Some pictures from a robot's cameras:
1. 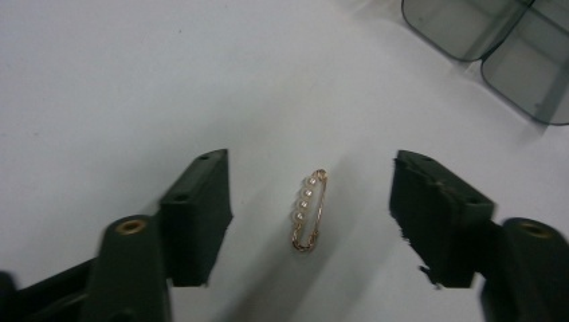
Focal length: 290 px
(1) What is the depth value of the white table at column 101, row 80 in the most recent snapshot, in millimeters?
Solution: 138
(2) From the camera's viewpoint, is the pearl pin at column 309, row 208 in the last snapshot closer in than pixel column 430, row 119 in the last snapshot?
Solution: yes
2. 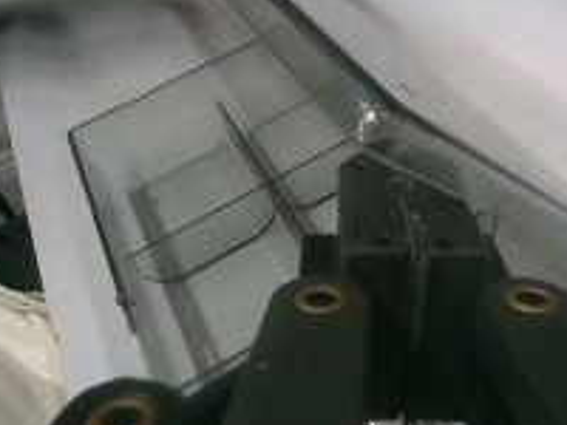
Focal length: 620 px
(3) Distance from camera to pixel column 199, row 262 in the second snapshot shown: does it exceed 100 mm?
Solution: yes
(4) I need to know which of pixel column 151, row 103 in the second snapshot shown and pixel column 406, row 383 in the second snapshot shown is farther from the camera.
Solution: pixel column 151, row 103 in the second snapshot shown
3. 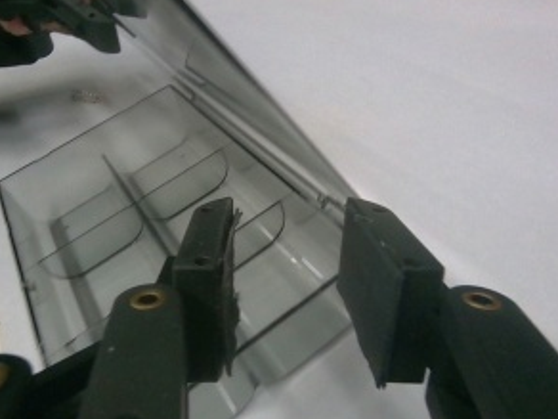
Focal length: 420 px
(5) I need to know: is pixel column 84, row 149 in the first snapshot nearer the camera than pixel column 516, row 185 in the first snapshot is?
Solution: yes
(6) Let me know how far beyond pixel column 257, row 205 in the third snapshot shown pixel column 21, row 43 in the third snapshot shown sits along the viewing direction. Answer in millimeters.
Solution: 71
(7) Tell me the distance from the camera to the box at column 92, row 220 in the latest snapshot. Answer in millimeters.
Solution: 256
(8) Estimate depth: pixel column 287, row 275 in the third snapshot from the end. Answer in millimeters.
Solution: 118
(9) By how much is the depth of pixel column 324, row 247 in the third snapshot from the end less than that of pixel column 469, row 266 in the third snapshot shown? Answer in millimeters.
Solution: 67
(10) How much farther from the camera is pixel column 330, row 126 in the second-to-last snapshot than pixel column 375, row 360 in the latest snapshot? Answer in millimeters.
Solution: 195
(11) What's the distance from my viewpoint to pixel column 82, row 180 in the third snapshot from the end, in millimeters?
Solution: 119
